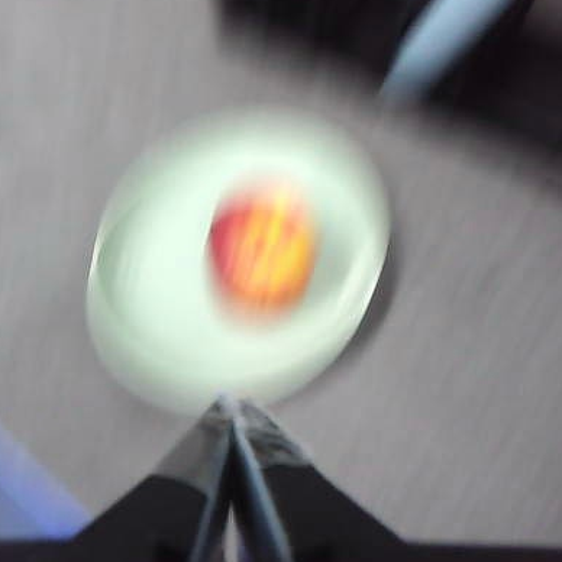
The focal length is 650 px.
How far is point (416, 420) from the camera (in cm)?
38.8
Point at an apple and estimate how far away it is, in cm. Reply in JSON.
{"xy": [261, 246], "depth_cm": 38.5}
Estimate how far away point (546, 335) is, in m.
0.400
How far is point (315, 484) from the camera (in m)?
0.095
